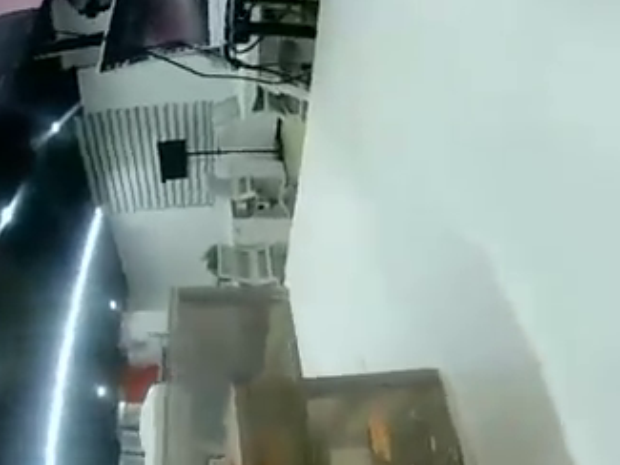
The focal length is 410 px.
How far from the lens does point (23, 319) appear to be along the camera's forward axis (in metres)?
2.94

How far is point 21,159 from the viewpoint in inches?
124.84

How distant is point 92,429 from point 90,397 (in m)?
0.43

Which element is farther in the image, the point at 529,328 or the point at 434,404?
the point at 434,404

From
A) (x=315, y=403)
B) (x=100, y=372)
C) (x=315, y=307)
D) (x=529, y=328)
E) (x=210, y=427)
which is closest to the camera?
(x=210, y=427)

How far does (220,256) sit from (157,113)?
212.0 centimetres

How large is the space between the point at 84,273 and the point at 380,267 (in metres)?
4.81

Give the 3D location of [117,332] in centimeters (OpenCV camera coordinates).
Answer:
(-280.7, 139.5, 525.4)

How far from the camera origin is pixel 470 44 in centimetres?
26.1

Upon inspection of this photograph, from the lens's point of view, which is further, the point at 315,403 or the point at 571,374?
the point at 315,403

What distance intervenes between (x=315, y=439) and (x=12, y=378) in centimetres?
356.1

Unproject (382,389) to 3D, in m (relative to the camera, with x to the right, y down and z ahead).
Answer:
(0.057, 0.114, 0.282)

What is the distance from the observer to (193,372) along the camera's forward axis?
0.503 ft

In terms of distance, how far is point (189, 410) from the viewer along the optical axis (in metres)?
0.14

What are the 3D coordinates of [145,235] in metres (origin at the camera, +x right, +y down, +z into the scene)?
(-2.346, -0.020, 5.494)

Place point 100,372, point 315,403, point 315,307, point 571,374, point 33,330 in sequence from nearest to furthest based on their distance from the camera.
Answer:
point 571,374
point 315,403
point 315,307
point 33,330
point 100,372

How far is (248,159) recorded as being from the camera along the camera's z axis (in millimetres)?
4978

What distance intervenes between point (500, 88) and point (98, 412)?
217.69 inches

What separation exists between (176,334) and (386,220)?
12.01 inches

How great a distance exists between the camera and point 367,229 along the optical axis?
479 mm

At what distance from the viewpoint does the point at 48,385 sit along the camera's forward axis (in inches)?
124.16

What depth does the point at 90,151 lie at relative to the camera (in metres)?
4.65

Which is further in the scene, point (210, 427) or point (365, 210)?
point (365, 210)
